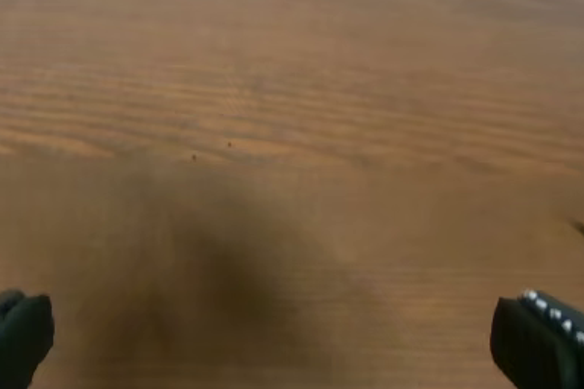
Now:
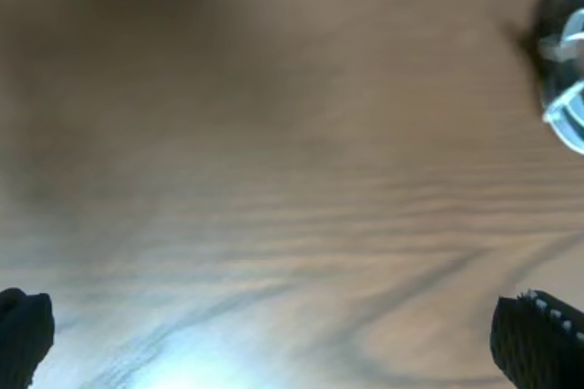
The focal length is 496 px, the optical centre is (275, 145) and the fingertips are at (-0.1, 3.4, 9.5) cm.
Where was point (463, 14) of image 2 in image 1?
[535, 217]
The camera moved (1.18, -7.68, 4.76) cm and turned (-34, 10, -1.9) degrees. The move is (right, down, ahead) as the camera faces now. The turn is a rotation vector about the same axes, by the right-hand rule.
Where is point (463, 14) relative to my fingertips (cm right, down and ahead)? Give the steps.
Match in image 1: (535, 217)
Lens distortion: small
Without the rotation = (535, 217) rotated by (34, -10, 1.9) degrees = (451, -81)
Parallax in y = -81 - 14 = -95 px
Pixels from centre = -81 - 145 = -226 px
Depth = (focal length · move down - pixels from centre · move ahead) / parallax = (496 · (-7.68) - (-226) · 4.76) / (-95) = (-3809.28 - (-1075.76)) / (-95) = -2733.52 / (-95) = 28.8 cm
Right of the camera = (x - centre x) · depth / focal length = (463 - 275) · 28.8 / 496 = 10.9 cm
Down from the camera = (y - centre y) · depth / focal length = (14 - 145) · 28.8 / 496 = -7.6 cm
Offset = (right, down, depth) - fingertips = (10.9, -7.6, 28.8) - (-0.1, 3.4, 9.5) = (11.0, -11.0, 19.3) cm
Between the fingers? no
